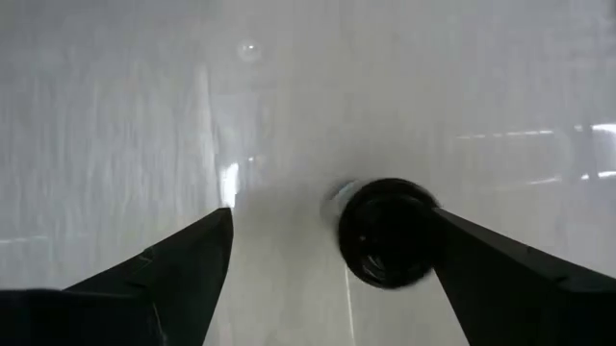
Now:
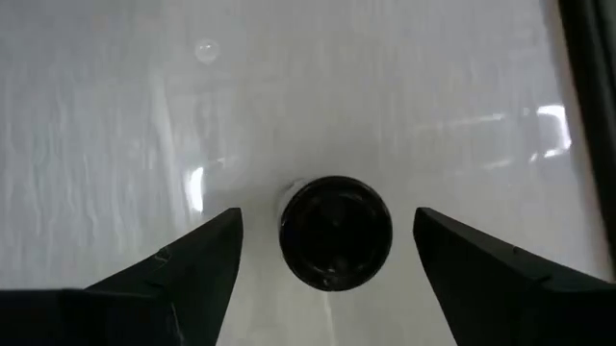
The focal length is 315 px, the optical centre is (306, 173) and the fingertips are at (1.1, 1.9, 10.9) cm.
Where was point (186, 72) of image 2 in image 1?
[230, 72]
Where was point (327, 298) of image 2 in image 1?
[351, 301]
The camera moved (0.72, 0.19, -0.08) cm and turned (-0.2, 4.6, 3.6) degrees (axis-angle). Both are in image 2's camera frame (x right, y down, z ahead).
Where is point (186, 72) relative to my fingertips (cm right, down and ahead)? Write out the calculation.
Same point in image 1: (230, 72)
Lens distortion: small
Without the rotation = (230, 72) rotated by (0.2, -4.6, -3.6) degrees = (196, 74)
Disparity in x = 196 - 186 = 10 px
Pixels from centre = 196 - 306 = -110 px
Depth = (focal length * move right - pixels from centre * move ahead) / disparity = (315 * 0.72 - (-110) * (-0.08)) / 10 = (226.8 - 8.8) / 10 = 218 / 10 = 21.8 cm
Right of the camera = (x - centre x) * depth / focal length = (186 - 306) * 21.8 / 315 = -8.3 cm
Down from the camera = (y - centre y) * depth / focal length = (72 - 173) * 21.8 / 315 = -7.0 cm
From the fingertips = (right, down, depth) - fingertips = (-8.3, -7.0, 21.8) - (1.1, 1.9, 10.9) = (-9.4, -8.9, 10.9) cm
Would the fingertips close on that exact spot? no
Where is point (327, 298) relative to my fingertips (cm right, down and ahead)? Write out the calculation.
Same point in image 1: (351, 301)
Lens distortion: small
Without the rotation = (351, 301) rotated by (0.2, -4.6, -3.6) degrees = (333, 296)
Disparity in x = 333 - 327 = 6 px, too small to triangulate
Depth ≈ 22.6 cm
Right of the camera = (x - centre x) * depth / focal length = (327 - 306) * 22.6 / 315 = 1.5 cm
Down from the camera = (y - centre y) * depth / focal length = (298 - 173) * 22.6 / 315 = 9.0 cm
From the fingertips = (right, down, depth) - fingertips = (1.5, 9.0, 22.6) - (1.1, 1.9, 10.9) = (0.4, 7.1, 11.7) cm
Would the fingertips close on that exact spot? no
